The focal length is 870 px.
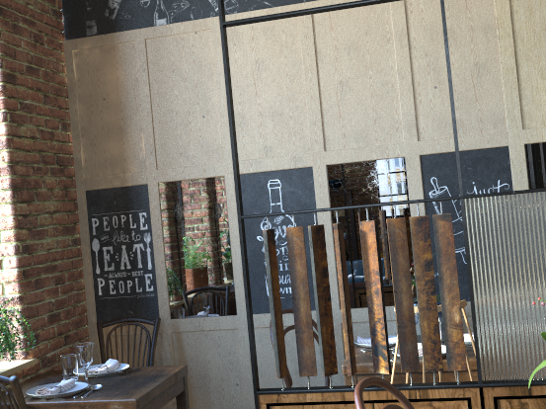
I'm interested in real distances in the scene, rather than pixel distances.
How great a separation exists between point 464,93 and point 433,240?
2.52ft

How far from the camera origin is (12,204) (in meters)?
4.17

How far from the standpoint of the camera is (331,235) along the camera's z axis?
468 cm

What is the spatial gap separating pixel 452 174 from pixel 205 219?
4.35 ft

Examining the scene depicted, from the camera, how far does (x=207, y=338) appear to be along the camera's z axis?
4.81 metres

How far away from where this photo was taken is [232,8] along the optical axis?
4780 millimetres

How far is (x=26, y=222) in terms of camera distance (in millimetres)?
4265

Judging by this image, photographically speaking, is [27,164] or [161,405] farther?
[27,164]

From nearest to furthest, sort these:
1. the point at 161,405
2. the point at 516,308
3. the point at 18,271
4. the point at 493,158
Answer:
the point at 516,308, the point at 161,405, the point at 18,271, the point at 493,158

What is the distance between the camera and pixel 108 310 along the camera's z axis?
4.91 metres

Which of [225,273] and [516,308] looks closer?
[516,308]

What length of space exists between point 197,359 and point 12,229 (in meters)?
1.30

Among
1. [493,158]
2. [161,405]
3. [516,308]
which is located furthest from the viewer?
[493,158]

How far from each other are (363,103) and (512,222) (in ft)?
6.30

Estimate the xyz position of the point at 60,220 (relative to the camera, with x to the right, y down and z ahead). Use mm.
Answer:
(-1161, 90, 4677)

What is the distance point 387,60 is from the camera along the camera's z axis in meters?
4.62

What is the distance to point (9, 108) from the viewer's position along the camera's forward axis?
4194 millimetres

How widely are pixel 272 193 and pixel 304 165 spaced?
23cm

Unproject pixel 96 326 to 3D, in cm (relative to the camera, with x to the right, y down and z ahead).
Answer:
(-101, 70, 492)

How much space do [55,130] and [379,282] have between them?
2516 millimetres

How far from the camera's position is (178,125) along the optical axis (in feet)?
15.8

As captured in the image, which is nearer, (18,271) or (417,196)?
(18,271)

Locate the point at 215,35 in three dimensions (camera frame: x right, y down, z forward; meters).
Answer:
(-0.32, -0.93, 4.77)
